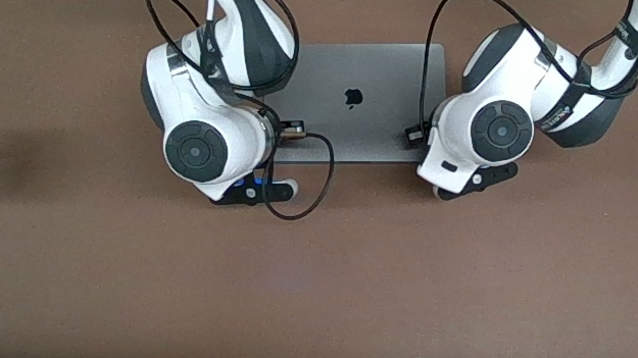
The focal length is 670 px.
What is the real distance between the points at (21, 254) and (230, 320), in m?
0.349
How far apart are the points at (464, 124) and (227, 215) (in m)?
0.489
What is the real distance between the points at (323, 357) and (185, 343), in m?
0.209
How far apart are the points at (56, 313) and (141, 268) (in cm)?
13.9
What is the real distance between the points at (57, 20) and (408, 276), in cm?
76.1
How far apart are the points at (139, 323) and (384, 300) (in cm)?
37.3
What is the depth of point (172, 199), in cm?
107.2
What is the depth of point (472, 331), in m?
1.009
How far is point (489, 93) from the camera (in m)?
0.738
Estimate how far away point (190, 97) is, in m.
0.733
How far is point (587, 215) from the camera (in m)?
1.064
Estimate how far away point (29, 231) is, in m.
1.053
